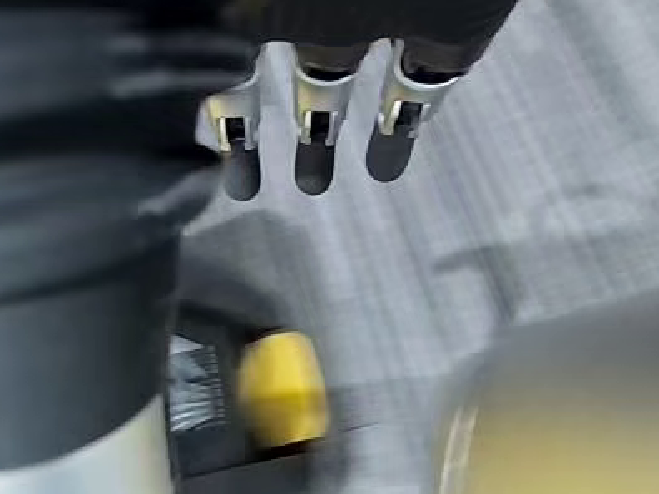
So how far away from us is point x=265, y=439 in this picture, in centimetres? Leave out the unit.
53.3
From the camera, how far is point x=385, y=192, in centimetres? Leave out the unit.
62.9
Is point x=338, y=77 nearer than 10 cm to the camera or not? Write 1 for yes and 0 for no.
0
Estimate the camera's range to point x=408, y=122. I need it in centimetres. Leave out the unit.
15.1
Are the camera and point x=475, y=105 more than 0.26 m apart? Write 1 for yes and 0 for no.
1
